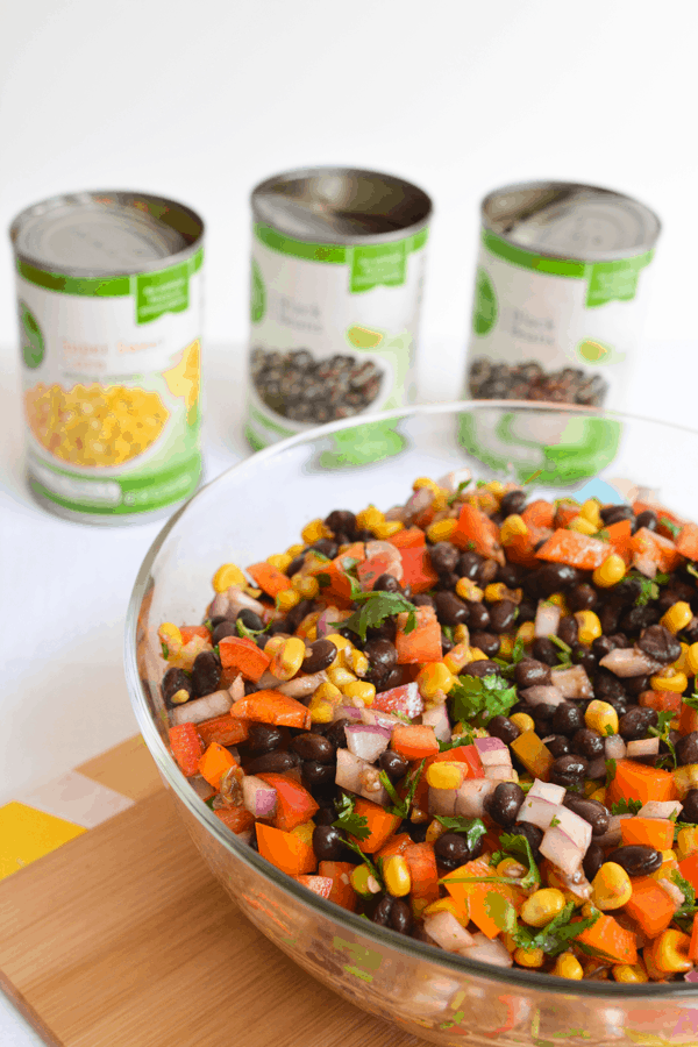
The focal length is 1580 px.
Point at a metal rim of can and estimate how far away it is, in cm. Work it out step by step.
Pixel: (121, 201)
Opposite edges: (9, 229), (205, 227)
Size in pixels = √((205 - 9)² + (229 - 227)²) = 196 px
Actual size ≈ 7.2 cm
Distance from the camera = focal length × actual size / size in pixels = 1580 × 7.2 / 196 = 58.0 cm
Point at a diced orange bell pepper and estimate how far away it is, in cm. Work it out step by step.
Pixel: (272, 710)
Opposite edges: (233, 703), (310, 716)
Size in pixels = √((310 - 233)² + (716 - 703)²) = 78 px
Actual size ≈ 2.2 cm
Distance from the camera = focal length × actual size / size in pixels = 1580 × 2.2 / 78 = 44.6 cm
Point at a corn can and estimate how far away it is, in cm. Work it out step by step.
Pixel: (111, 354)
Opposite edges: (106, 191), (113, 521)
Size in pixels = √((113 - 106)² + (521 - 191)²) = 330 px
Actual size ≈ 12.1 cm
Distance from the camera = focal length × actual size / size in pixels = 1580 × 12.1 / 330 = 57.9 cm
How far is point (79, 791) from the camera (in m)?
0.51
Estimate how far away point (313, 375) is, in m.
0.62
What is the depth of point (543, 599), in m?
0.51
